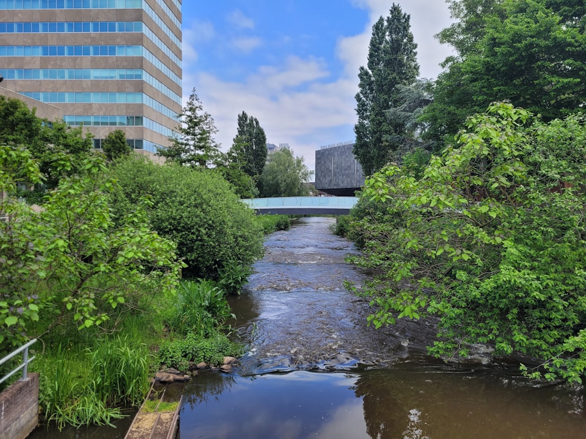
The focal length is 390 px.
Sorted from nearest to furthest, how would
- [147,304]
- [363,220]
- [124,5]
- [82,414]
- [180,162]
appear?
[82,414], [147,304], [363,220], [180,162], [124,5]

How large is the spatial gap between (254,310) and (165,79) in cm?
4861

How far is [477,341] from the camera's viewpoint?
7.59 m

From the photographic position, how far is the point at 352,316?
36.9ft

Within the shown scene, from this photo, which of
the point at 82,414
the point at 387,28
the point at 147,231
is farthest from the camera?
the point at 387,28

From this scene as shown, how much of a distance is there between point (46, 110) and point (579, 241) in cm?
3664

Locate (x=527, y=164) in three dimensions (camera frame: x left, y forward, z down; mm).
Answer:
(-4796, 7938, -1128)

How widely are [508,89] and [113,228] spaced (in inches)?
590

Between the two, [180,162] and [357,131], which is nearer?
[180,162]

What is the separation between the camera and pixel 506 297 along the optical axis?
6590mm

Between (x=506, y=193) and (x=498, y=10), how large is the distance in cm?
1847

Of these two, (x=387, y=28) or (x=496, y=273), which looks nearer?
(x=496, y=273)

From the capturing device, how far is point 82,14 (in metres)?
44.3

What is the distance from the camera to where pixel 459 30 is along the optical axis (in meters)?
23.1

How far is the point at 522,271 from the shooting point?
19.1ft

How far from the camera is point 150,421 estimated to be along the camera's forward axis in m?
5.50

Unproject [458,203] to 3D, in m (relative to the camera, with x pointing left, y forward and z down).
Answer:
(-2.96, 6.95, -0.29)

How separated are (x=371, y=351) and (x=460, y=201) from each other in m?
4.30

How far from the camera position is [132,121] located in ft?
149

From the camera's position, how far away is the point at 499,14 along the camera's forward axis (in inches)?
826

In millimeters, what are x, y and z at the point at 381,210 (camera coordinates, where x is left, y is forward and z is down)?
(-5012, 21891, -536)

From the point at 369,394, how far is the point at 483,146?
15.6 ft

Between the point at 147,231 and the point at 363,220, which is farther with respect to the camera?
the point at 363,220
